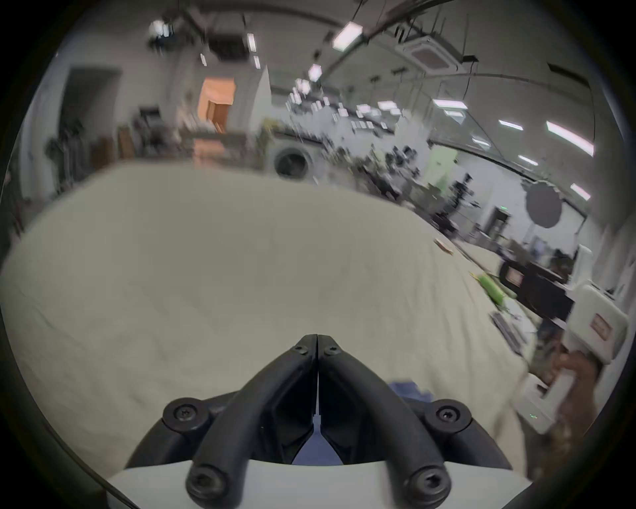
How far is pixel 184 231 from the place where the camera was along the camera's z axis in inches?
14.04

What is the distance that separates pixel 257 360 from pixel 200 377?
7.6 cm

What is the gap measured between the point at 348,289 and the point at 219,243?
287mm

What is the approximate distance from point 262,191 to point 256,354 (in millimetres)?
620

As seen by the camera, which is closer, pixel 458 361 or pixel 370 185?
pixel 458 361

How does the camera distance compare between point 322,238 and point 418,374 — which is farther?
point 322,238

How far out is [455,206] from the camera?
3516mm

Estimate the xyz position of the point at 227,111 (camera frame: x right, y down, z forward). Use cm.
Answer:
(-307.3, -484.1, 465.1)

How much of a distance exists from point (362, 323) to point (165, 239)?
0.431 meters

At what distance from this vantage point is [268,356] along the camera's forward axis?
216mm

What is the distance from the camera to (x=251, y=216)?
50.0cm

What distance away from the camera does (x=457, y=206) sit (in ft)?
11.497

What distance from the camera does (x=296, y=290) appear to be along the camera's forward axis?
1.069 ft

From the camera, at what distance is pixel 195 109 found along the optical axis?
4.139 m

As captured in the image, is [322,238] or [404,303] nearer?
[404,303]

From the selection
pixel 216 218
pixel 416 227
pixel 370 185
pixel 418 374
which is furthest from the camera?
pixel 370 185

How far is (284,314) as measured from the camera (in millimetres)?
277

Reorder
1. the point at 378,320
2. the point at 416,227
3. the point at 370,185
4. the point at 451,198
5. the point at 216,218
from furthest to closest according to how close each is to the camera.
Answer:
the point at 370,185, the point at 451,198, the point at 416,227, the point at 216,218, the point at 378,320

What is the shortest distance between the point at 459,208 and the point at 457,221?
0.409m

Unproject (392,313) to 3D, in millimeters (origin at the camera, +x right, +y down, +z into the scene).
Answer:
(145, 117, 341)

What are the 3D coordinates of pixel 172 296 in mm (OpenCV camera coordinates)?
(-227, 65, 229)

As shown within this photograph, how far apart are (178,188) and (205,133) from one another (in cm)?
143.5

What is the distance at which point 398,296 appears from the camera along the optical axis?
0.390 m
